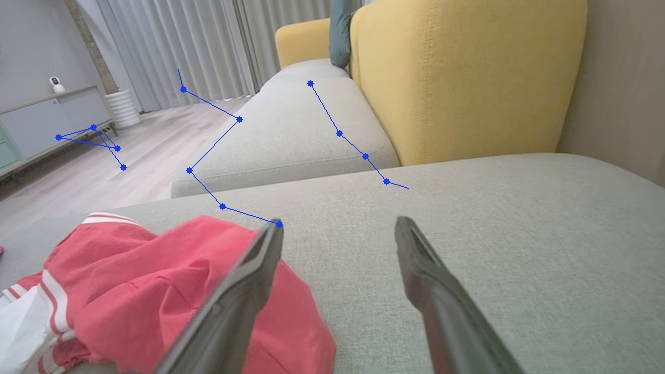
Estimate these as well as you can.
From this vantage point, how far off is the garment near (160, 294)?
16.3 centimeters
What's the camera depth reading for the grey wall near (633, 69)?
41.2 centimeters
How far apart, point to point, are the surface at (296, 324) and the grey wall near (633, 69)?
60.9 centimeters
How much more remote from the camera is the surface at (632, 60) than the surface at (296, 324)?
23.3 centimeters
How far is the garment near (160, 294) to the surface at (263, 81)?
387.1 centimeters
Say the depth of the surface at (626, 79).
42.6 centimeters
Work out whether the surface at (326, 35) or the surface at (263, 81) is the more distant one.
the surface at (263, 81)
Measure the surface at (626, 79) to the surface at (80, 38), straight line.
417.7 centimeters
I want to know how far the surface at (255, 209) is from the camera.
39.1 centimeters
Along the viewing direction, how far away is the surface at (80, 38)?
286.7 centimeters
